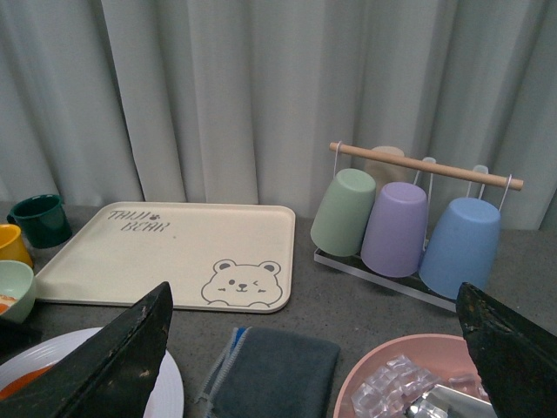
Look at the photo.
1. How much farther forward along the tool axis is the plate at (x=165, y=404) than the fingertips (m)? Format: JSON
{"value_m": 0.125}
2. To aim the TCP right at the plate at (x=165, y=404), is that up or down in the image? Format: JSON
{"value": "down"}
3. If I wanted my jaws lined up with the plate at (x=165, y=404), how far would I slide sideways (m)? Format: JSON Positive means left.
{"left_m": 0.121}
